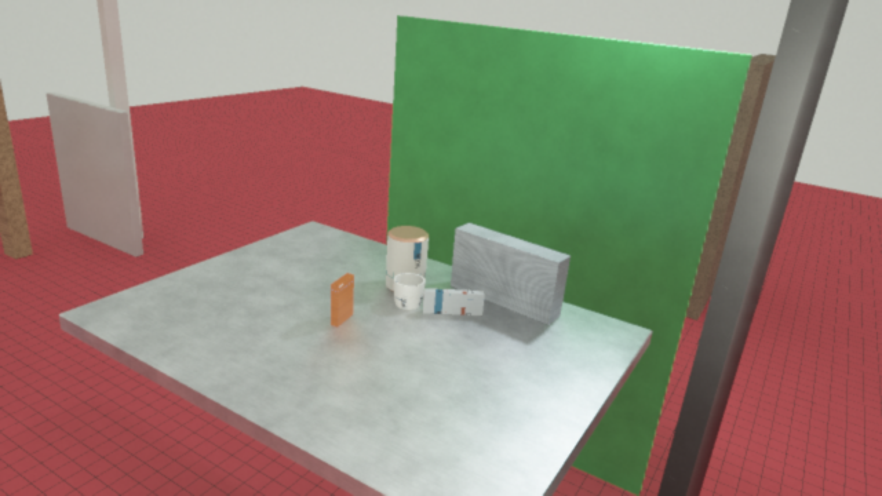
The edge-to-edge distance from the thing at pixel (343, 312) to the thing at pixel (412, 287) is 7.9 centimeters.
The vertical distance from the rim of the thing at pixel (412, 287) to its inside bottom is 4.2 centimeters.
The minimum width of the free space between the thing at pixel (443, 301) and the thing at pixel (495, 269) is 4.5 centimeters.
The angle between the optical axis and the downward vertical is 68 deg.
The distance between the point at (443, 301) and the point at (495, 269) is 11.5 centimeters.
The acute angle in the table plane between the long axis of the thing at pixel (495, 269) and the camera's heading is 55 deg.
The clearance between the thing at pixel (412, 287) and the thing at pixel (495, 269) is 8.6 centimeters.
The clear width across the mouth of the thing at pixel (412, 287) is 4.9 centimeters.
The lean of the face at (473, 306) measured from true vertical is 0 deg.
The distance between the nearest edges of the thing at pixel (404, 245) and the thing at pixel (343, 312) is 11.1 centimeters.
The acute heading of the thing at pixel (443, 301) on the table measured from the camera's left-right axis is 3 deg.
